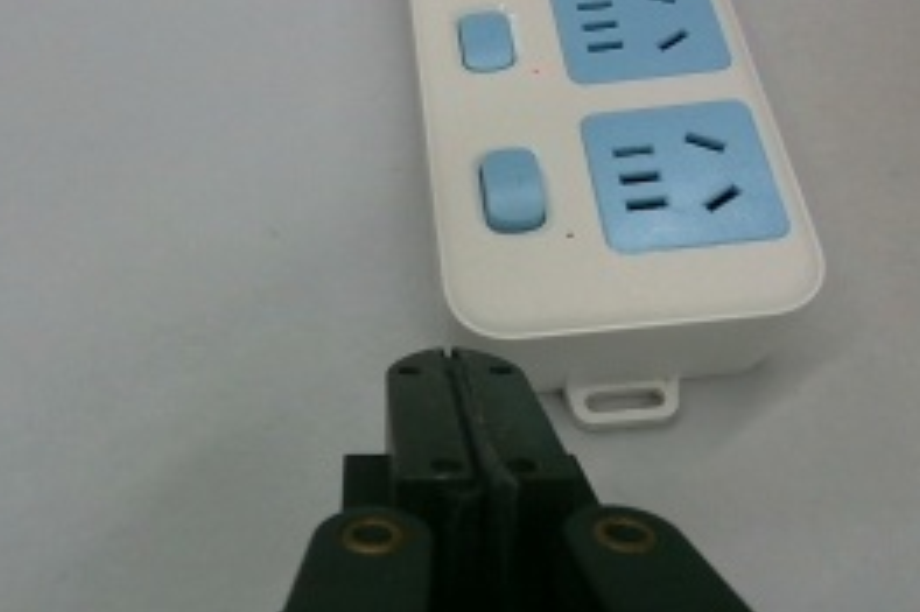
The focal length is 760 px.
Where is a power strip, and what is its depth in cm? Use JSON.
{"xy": [631, 267], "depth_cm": 14.2}
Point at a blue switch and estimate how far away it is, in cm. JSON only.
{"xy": [515, 197], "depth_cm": 14.8}
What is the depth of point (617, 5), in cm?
17.0
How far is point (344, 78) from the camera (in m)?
0.21
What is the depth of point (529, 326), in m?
0.14
